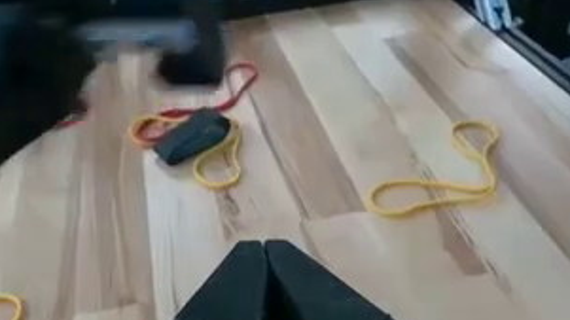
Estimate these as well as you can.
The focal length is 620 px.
What's the distance to the point at x=283, y=42 from the camera position (cm)? Answer: 56.4 centimeters
Which one is farther, camera-wise: the point at x=438, y=188 or the point at x=525, y=78? Answer: the point at x=525, y=78
Which one is closer up, the point at x=523, y=266 or the point at x=451, y=150? Answer: the point at x=523, y=266
What's the depth to the point at x=27, y=65 (cm)? Answer: 21.5 centimeters
I need to know if the point at x=341, y=133 is closer than 27 centimeters to the camera. Yes or no? Answer: no
How far is the point at x=341, y=133 away from the point at x=27, y=65 (cm)? Answer: 26.5 centimeters
